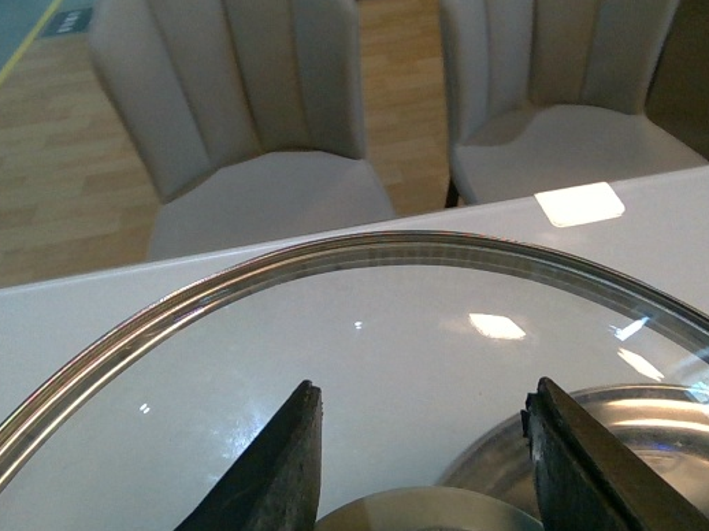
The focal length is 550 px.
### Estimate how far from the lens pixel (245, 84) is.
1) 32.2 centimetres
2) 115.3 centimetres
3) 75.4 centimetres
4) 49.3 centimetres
2

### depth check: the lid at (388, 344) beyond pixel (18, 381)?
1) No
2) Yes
1

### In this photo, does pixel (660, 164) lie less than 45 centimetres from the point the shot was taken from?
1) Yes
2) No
2

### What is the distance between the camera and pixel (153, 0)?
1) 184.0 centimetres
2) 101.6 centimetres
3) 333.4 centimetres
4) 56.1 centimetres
2

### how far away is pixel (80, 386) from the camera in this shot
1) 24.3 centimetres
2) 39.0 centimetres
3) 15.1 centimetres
3

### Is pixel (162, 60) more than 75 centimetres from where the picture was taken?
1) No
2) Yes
2

